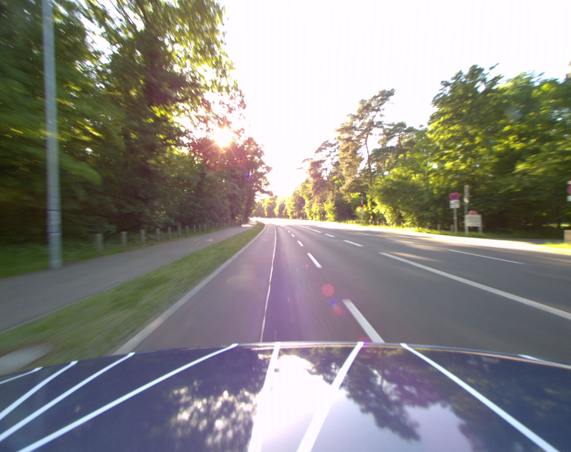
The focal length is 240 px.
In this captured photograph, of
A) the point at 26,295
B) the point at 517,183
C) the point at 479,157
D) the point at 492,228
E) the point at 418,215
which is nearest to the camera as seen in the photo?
the point at 26,295

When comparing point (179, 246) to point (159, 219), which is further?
point (159, 219)

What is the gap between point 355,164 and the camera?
36.0m

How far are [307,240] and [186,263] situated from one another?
31.2ft

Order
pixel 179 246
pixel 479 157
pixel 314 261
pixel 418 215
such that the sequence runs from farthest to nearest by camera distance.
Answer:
pixel 418 215 > pixel 479 157 > pixel 179 246 > pixel 314 261

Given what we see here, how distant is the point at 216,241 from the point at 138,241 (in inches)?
191

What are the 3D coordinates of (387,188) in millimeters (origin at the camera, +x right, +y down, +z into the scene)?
(12371, -4591, 30245)

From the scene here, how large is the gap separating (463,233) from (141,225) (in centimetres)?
2469

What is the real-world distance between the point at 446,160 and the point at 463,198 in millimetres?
3854

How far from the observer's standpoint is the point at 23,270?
7.30m

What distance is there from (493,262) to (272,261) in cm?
738

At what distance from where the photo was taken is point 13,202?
895 cm

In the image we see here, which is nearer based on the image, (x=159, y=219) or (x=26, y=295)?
(x=26, y=295)

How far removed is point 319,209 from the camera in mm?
75170

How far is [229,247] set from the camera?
13.6 metres

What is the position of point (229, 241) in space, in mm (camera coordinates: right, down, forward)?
(-3793, 1016, 16230)

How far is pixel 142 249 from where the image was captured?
12.5 metres

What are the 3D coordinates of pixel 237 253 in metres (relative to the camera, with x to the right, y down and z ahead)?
(-2.35, 1.32, 11.77)

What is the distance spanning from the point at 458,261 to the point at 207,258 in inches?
365

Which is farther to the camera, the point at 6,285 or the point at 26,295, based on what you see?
the point at 6,285

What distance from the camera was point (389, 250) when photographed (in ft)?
37.7

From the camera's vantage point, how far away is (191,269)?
8033 mm

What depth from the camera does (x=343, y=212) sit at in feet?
199
